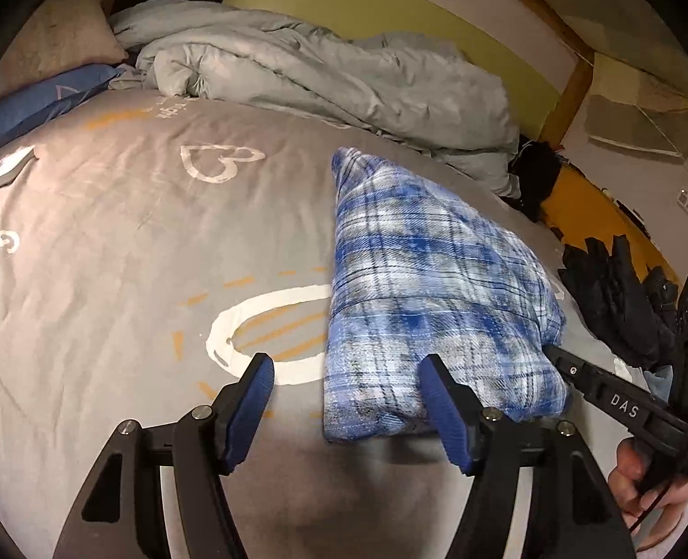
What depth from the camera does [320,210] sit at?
10.78 inches

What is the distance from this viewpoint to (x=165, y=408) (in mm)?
102

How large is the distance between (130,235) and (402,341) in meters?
0.204

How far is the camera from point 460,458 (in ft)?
0.204

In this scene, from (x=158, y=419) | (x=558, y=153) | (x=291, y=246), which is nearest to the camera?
(x=158, y=419)

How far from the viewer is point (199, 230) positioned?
0.643ft

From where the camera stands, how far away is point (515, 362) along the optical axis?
0.118 metres

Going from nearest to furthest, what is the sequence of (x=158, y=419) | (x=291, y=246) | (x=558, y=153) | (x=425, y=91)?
(x=158, y=419), (x=291, y=246), (x=425, y=91), (x=558, y=153)

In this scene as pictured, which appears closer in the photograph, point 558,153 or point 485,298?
point 485,298

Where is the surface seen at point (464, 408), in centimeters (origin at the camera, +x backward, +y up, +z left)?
(-7.4, -4.0, -3.8)

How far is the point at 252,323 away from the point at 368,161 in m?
0.144

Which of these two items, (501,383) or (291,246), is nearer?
(501,383)

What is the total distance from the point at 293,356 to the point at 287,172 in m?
0.252

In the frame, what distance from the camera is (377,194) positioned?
0.176m

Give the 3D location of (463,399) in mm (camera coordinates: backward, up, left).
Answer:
(-79, -39, -40)

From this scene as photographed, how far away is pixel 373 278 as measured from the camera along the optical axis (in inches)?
5.61

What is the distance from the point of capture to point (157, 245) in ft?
0.554

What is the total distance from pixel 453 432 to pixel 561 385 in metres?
0.117

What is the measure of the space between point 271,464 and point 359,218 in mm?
147

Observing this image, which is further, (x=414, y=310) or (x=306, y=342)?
(x=306, y=342)

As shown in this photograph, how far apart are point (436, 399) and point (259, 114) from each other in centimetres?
59.1

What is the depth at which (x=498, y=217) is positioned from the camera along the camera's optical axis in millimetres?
512

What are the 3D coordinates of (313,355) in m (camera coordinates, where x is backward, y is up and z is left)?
(-0.156, -0.044, 0.018)
